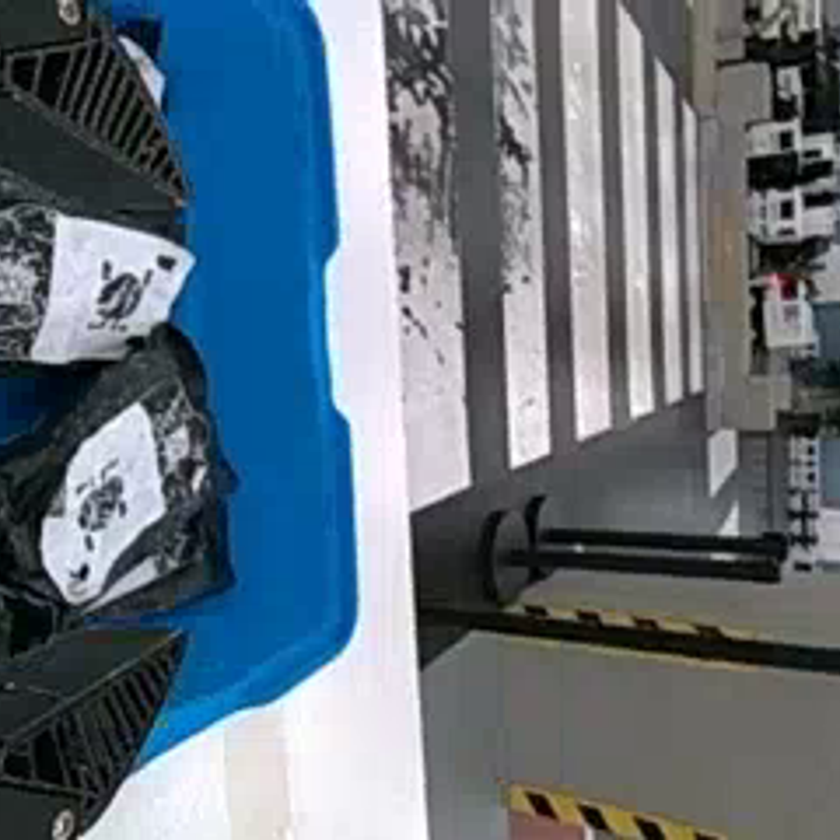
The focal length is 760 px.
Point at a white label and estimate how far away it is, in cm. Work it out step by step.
Position in the image: (110, 505)
Opposite edges: (48, 571), (154, 441)
Size in the image = sqrt((154 - 48)^2 + (571 - 441)^2) = 168 px
True size: about 6.5 cm
Distance = focal length * true size / size in the image = 760 * 6.5 / 168 = 29.4 cm
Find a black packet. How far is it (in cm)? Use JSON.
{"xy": [68, 523], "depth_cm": 26.5}
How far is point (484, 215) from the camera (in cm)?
250.8
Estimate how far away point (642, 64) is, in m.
4.425
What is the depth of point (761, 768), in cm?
224.2
